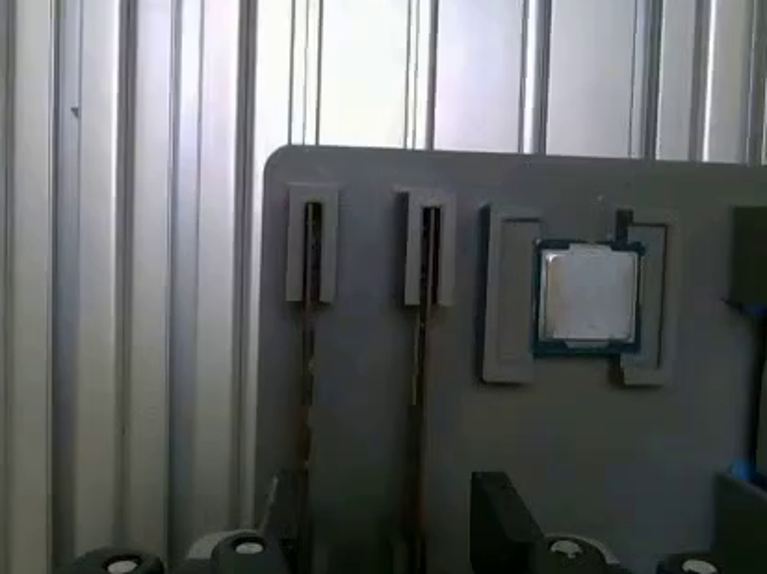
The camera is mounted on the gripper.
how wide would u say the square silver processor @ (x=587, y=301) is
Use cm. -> 3.3 cm
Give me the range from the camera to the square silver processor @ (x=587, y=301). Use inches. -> 9.3 in
